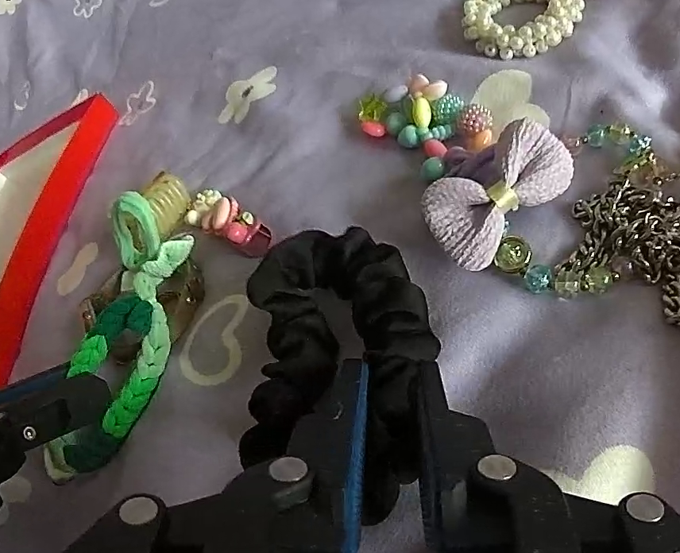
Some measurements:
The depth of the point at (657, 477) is 8.7 centimetres.
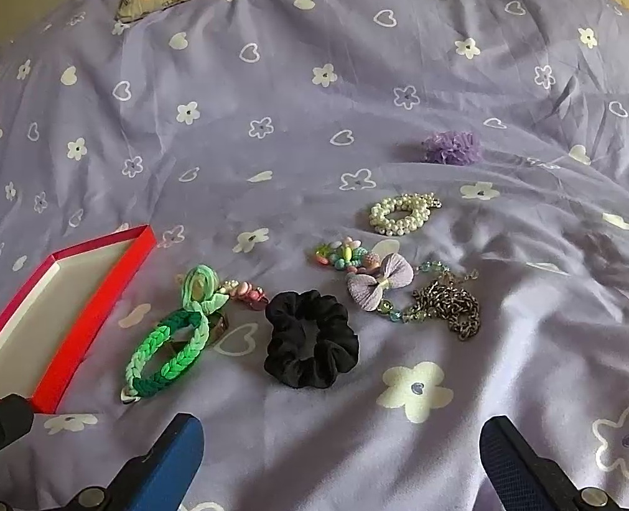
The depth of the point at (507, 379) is 18.2 centimetres.
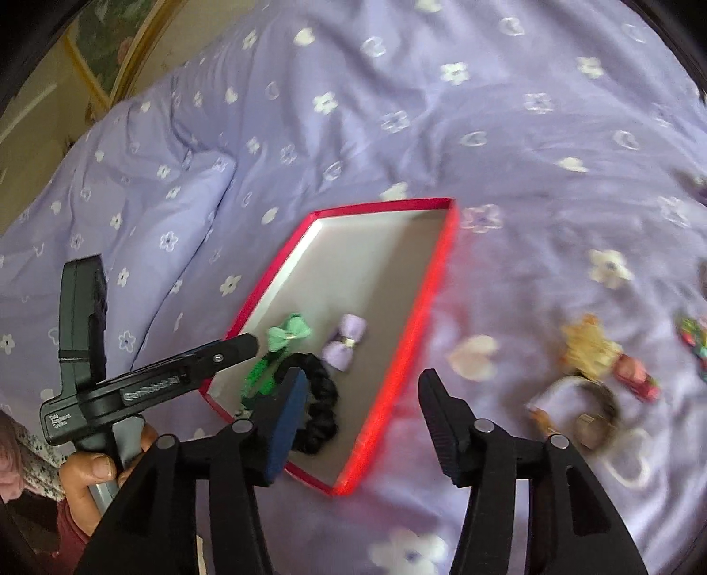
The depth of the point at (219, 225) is 58.0 centimetres.
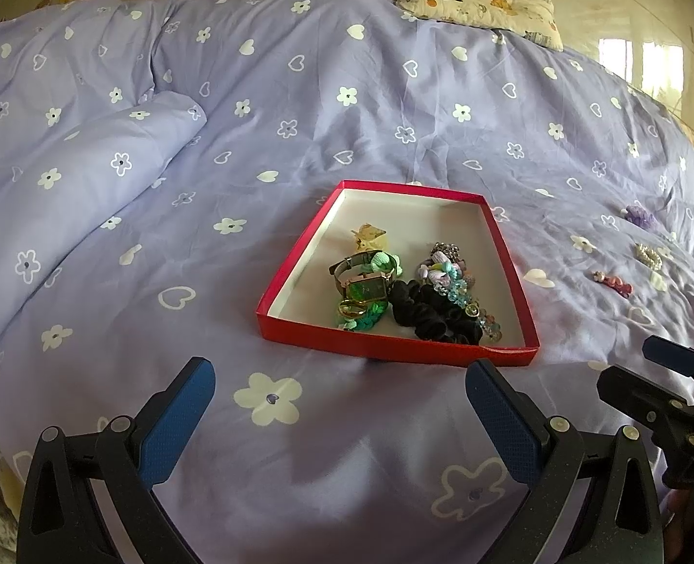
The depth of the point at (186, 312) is 23.6 centimetres.
